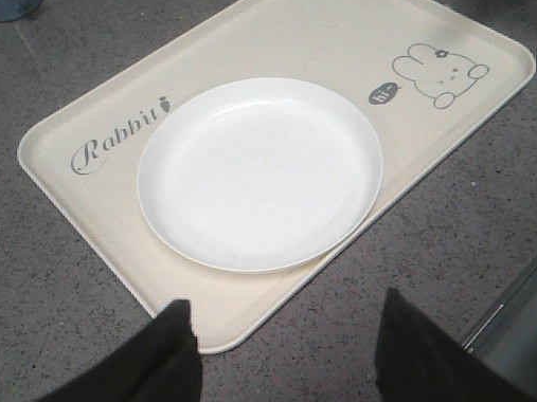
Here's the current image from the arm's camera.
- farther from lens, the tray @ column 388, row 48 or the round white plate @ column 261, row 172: the tray
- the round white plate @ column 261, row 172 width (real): 18.2 cm
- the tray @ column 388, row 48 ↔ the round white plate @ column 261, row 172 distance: 17.9 cm
